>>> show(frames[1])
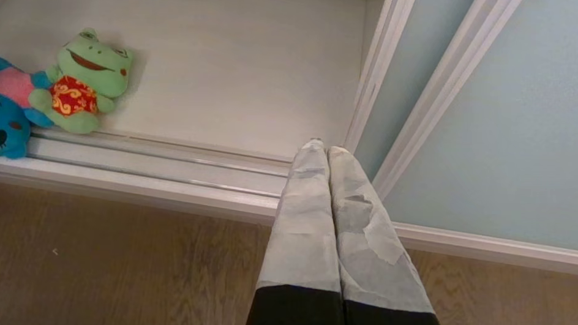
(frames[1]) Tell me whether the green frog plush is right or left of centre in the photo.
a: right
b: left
b

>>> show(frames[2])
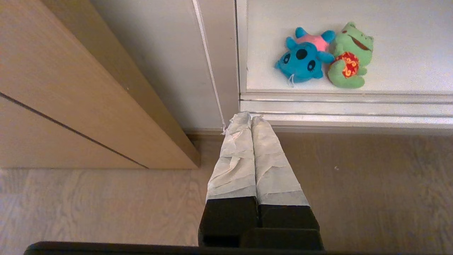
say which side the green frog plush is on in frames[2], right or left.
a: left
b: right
b

